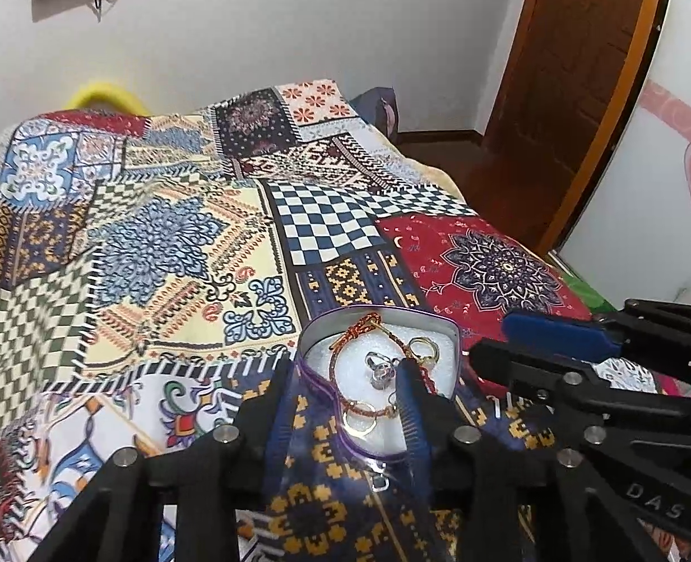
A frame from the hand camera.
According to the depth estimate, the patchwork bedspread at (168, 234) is 10.7 inches from the camera.
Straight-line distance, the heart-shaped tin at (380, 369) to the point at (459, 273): 5.0 inches.
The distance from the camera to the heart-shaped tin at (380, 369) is 7.7 inches.
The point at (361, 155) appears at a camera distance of 21.5 inches.
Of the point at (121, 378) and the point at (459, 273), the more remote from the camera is the point at (459, 273).
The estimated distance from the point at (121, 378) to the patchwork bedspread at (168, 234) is 5.4 inches.
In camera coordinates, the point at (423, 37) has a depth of 53.0 inches.
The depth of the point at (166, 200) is 12.0 inches.
